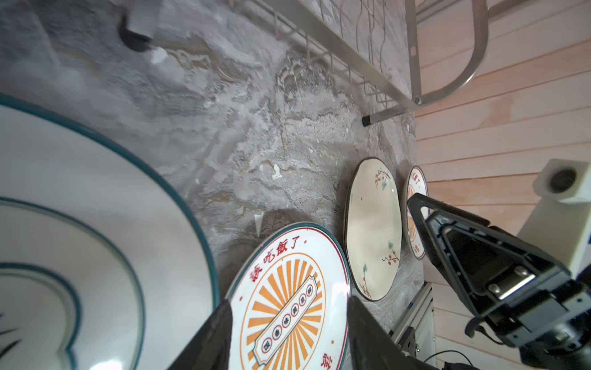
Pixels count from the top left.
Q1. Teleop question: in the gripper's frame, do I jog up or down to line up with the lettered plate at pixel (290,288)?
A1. down

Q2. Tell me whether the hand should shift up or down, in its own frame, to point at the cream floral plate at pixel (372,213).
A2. down

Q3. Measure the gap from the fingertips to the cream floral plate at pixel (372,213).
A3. 27.9 cm

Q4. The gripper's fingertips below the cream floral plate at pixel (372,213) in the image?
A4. yes

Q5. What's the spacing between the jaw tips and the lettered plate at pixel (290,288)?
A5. 10.7 cm

